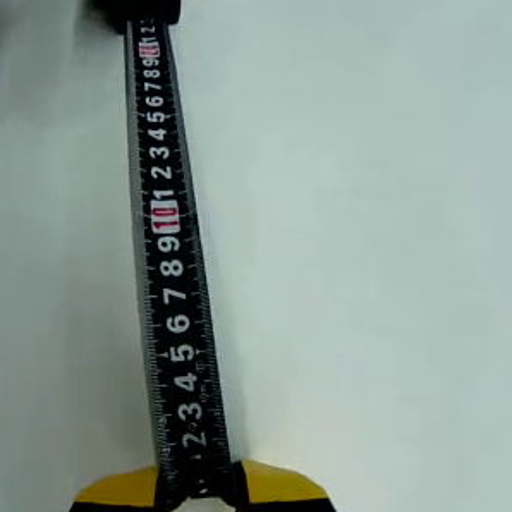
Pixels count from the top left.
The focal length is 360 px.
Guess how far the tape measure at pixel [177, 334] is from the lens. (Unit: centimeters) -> The tape measure at pixel [177, 334] appears at a camera distance of 11.4 centimeters.
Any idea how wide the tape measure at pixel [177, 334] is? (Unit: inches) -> The real width of the tape measure at pixel [177, 334] is roughly 0.9 inches.
